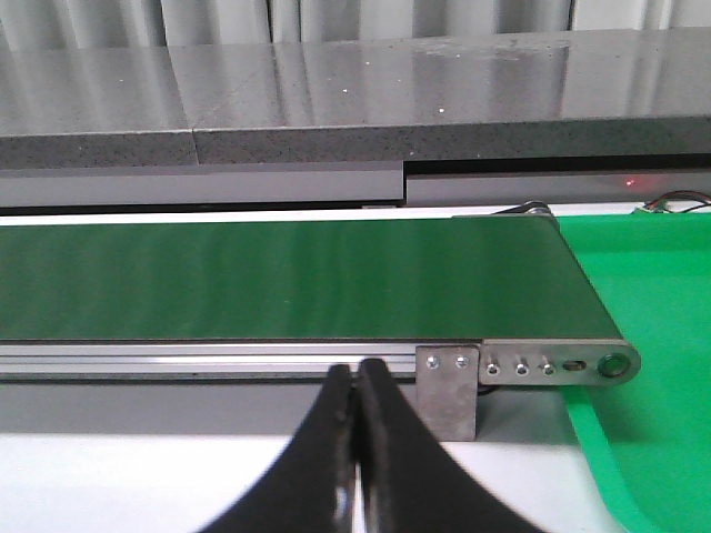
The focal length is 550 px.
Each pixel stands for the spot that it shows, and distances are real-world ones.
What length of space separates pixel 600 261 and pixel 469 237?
0.160 metres

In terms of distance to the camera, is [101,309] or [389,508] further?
[101,309]

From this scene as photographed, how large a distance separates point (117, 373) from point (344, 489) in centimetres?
28.1

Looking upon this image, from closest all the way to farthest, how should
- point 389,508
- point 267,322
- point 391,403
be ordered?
point 389,508 < point 391,403 < point 267,322

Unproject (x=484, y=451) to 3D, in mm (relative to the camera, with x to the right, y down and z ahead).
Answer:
(76, 113, 315)

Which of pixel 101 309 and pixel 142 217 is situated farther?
pixel 142 217

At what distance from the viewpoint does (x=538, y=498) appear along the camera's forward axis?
287 mm

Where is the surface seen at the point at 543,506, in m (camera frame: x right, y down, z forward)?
(0.098, 0.130, 0.283)

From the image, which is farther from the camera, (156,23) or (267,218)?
(156,23)

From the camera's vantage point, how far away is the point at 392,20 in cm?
115.7

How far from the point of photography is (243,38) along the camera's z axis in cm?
117.6

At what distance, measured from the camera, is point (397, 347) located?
0.295 metres

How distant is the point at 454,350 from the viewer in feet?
0.955

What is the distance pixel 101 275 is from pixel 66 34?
1.070 m

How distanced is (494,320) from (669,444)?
0.120 m

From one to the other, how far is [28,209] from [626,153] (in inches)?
26.02

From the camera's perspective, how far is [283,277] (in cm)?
35.6

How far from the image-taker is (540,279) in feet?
1.110

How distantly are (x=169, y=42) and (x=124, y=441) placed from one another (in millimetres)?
1065

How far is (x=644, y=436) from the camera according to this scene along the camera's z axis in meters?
0.313

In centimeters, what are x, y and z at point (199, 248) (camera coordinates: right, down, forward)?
(-11.0, -0.4, 39.7)

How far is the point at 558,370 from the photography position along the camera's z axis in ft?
0.944

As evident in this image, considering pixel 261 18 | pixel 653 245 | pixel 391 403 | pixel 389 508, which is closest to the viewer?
pixel 389 508
